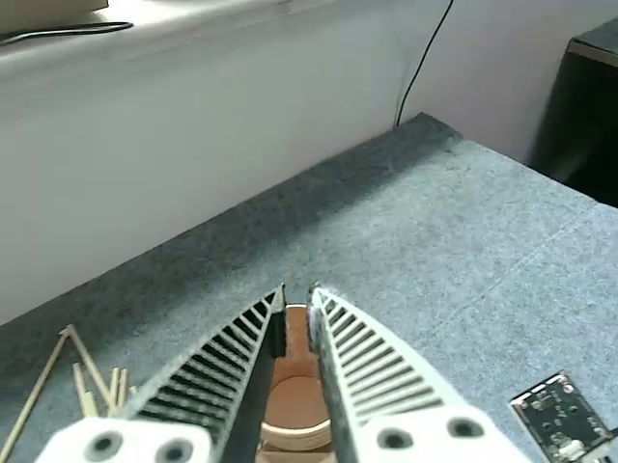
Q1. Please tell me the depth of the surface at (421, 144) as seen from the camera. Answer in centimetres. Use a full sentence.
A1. The surface at (421, 144) has a depth from the camera of 70.6 cm.

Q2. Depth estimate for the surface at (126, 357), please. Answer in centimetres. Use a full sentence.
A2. The surface at (126, 357) is at a depth of 44.2 cm.

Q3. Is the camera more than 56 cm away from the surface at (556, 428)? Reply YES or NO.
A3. NO

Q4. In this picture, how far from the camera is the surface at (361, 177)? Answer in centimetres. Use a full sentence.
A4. The surface at (361, 177) appears at a camera distance of 64.6 cm.

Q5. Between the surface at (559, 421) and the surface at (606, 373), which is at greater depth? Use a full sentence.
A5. As for the surface at (559, 421) and the surface at (606, 373), the farther away is the surface at (606, 373).

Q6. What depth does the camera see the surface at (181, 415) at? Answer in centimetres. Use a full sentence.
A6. Looking through the camera, the surface at (181, 415) is about 8.4 cm away.

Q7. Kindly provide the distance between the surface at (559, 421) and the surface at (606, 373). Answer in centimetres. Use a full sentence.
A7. The 3D distance between the surface at (559, 421) and the surface at (606, 373) comes to 25.5 cm.

